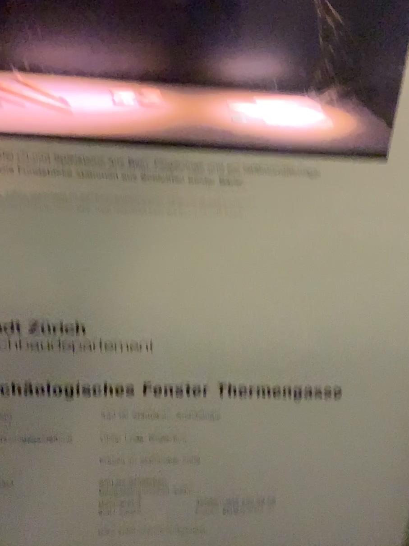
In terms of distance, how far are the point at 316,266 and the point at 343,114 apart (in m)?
0.20

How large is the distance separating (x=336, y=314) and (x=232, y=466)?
0.18m

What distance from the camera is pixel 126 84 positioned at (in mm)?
724

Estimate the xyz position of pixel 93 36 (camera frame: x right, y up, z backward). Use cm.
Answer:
(-11, 23, -71)

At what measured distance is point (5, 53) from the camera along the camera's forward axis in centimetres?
71

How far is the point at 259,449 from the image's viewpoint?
666 millimetres

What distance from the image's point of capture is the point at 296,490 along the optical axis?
0.69m

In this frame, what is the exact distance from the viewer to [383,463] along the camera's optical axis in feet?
2.23

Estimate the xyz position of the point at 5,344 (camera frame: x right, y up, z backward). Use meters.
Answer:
(-0.16, -0.06, -0.60)

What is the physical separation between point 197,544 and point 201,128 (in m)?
0.40

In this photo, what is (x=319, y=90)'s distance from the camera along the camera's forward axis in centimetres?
74

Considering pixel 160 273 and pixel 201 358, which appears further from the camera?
pixel 201 358

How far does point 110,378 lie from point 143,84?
302 millimetres

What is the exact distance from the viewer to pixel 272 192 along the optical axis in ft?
1.82

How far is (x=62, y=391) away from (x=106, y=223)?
0.16m

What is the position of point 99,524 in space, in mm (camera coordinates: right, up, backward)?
(-99, -238, -698)

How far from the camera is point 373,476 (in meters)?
0.69

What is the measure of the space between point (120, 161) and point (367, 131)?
0.23m

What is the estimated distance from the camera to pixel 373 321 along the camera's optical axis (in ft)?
2.00
